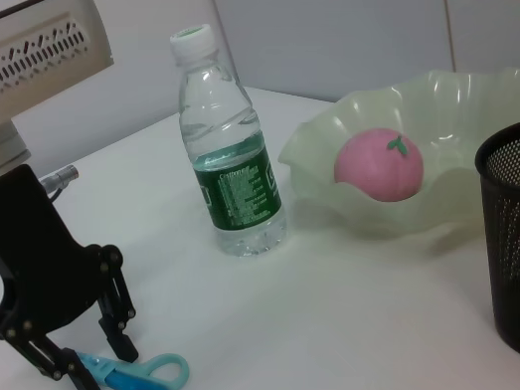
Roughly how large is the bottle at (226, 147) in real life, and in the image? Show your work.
Physical size ≈ 17.8 cm
Endpoints: (187, 29), (261, 252)
Size in pixels = √((261 - 187)² + (252 - 29)²) = 235 px
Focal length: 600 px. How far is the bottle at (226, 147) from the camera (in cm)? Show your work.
Depth = focal length · physical size / size in pixels = 600 · 17.8 / 235 = 45.4 cm
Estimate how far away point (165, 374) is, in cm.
39.5
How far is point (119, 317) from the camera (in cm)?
39.9
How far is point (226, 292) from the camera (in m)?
0.456
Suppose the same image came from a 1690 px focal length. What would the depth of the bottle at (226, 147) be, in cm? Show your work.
Depth = focal length · physical size / size in pixels = 1690 · 17.8 / 235 = 128.0 cm
